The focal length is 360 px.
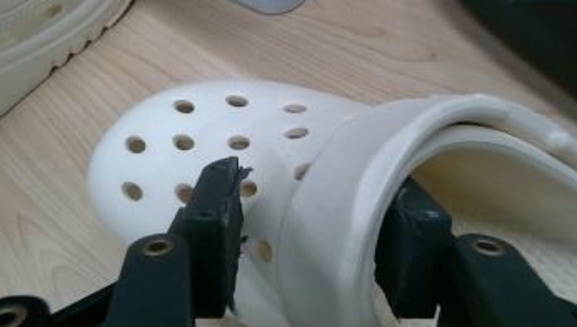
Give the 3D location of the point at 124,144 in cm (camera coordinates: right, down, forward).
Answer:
(-6.6, -0.8, 14.2)

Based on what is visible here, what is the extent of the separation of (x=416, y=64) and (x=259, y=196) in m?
0.141

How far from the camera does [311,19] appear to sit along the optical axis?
0.759 feet

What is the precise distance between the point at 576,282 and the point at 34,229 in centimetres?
26.0

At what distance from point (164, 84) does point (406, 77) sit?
14.9 cm

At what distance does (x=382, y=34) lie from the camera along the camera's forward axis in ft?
0.711

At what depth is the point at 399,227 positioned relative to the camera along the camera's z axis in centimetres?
7.6

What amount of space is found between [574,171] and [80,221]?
0.753 feet

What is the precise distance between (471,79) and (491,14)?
3.3cm

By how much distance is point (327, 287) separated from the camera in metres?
0.073

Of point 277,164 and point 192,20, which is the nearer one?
point 277,164

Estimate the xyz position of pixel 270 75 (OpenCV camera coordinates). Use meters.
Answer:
(-0.011, -0.053, 0.220)

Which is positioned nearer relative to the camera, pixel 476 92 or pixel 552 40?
pixel 552 40

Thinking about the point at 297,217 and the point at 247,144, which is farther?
the point at 247,144

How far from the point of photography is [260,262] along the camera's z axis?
0.319 ft

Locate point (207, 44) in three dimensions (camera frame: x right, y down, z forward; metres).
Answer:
(-0.054, -0.079, 0.239)

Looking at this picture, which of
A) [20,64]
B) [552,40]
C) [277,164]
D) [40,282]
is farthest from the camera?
[20,64]

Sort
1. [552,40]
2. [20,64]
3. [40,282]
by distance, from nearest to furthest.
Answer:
1. [552,40]
2. [40,282]
3. [20,64]

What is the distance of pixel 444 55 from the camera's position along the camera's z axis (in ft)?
0.668

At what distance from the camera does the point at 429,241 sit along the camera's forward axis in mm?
73

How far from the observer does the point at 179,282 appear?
0.194 ft

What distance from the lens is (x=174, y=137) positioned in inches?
5.40

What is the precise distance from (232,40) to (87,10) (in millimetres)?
107
